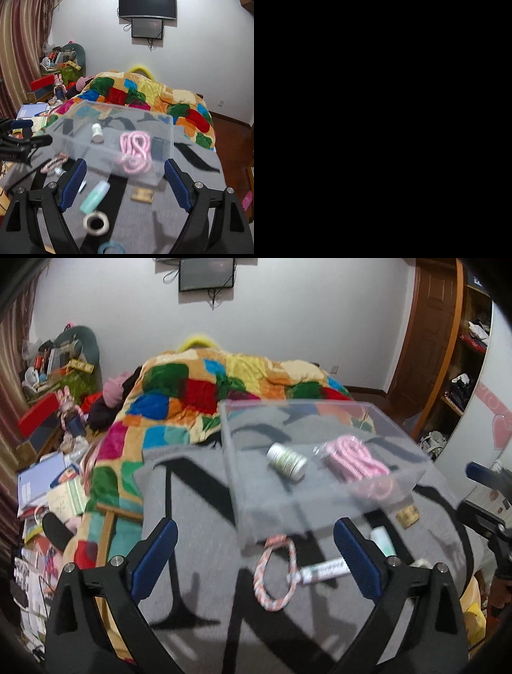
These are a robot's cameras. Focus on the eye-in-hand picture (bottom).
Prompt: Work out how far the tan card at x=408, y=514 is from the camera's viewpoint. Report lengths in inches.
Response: I'd estimate 7.8 inches.

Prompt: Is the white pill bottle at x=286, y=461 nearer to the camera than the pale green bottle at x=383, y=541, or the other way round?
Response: the pale green bottle

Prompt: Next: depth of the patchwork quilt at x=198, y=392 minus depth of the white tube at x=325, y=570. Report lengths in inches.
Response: The patchwork quilt at x=198, y=392 is farther by 17.7 inches.

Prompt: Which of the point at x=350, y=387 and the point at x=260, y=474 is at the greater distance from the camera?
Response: My answer is the point at x=350, y=387.

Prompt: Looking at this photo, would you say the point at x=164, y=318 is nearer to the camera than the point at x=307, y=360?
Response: yes

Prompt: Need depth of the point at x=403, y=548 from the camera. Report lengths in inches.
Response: Looks like 6.8 inches.

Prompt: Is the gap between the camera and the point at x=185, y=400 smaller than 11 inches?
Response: no

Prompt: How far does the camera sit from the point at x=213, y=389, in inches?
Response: About 25.2 inches.

